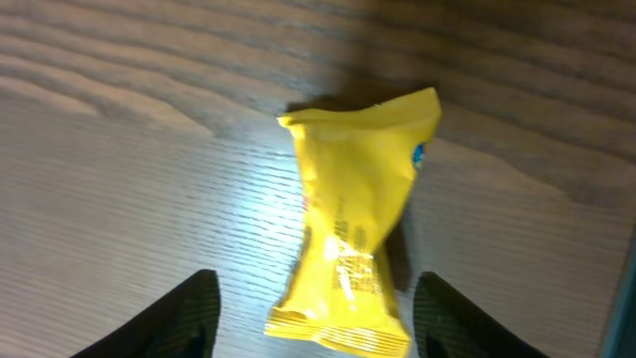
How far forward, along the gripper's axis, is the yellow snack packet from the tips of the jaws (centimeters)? 4.3cm from the fingertips.
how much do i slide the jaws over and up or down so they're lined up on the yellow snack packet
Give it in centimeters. Shift 1.7cm to the right and 2.4cm up.
